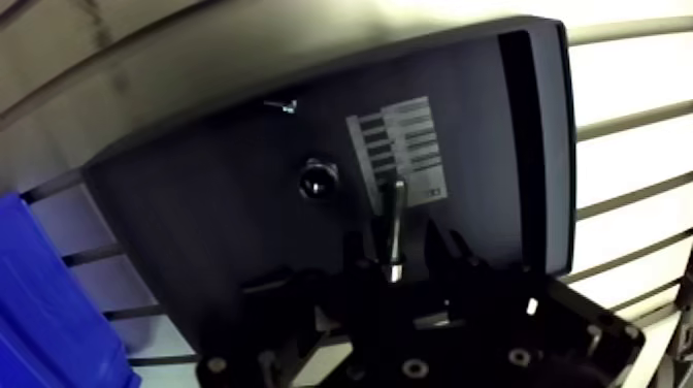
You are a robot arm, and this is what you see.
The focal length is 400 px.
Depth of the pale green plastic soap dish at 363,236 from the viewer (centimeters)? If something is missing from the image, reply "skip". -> skip
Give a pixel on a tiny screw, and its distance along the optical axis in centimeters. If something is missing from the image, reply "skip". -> 279,102, 15.6 centimeters
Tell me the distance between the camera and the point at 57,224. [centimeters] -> 20.2 centimeters.
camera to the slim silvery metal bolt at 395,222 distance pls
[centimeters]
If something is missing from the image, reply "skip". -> 17.7 centimeters or so.
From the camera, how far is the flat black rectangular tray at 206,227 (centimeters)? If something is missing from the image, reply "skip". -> Estimated at 19.0 centimeters.
